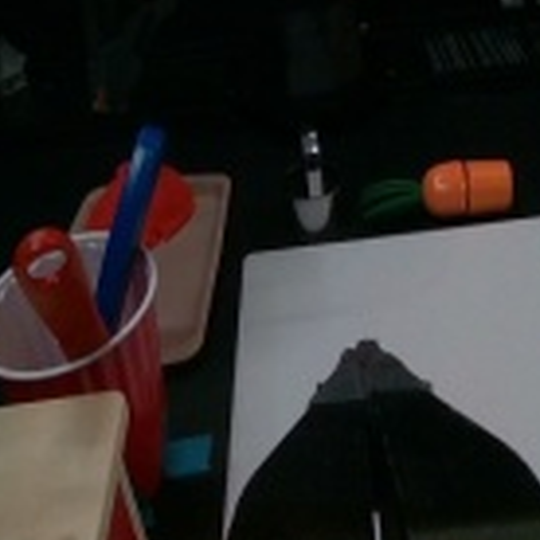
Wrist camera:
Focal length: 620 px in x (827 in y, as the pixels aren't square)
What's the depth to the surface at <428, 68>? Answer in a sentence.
The depth is 0.719 m.
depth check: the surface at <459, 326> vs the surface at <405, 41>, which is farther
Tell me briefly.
The surface at <405, 41>.
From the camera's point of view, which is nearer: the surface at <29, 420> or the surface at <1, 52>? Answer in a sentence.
The surface at <29, 420> is closer.
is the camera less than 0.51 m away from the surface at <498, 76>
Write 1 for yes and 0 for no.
0
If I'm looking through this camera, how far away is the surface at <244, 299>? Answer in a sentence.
Its depth is about 0.483 m.
